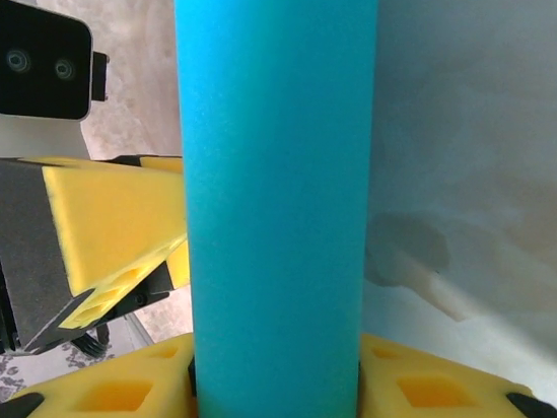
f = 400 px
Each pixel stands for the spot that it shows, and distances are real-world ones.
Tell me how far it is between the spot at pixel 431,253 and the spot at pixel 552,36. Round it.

around 6 cm

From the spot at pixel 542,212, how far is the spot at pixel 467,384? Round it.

around 4 cm

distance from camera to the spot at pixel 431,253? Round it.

around 11 cm

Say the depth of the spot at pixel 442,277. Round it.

around 11 cm

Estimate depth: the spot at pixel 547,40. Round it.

around 7 cm

